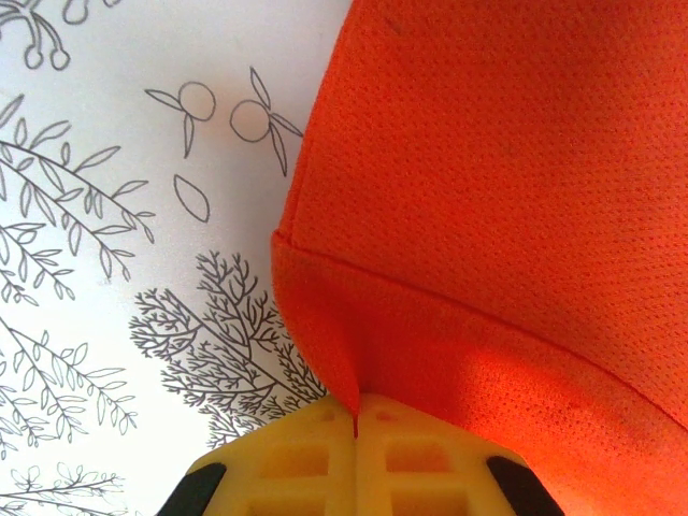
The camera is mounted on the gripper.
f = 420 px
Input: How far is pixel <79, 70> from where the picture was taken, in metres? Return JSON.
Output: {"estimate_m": 0.067}
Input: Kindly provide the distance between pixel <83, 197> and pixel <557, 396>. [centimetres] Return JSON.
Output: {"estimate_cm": 10.1}
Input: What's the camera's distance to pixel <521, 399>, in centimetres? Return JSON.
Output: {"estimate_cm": 8.8}
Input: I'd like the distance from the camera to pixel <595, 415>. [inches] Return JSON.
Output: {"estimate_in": 3.5}
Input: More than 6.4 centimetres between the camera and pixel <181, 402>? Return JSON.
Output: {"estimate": true}
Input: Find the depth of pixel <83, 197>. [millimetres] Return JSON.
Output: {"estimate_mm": 75}
